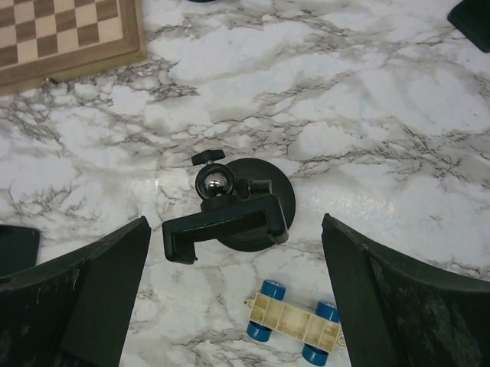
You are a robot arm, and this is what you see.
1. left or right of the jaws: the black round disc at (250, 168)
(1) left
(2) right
(2)
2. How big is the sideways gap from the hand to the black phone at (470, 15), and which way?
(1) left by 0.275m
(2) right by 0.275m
(2)
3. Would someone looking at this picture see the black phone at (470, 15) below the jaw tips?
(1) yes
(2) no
(2)
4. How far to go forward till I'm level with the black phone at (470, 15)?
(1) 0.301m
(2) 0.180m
(1)
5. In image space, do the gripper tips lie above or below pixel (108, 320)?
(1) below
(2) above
(2)
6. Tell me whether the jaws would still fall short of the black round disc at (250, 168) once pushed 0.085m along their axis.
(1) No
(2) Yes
(2)
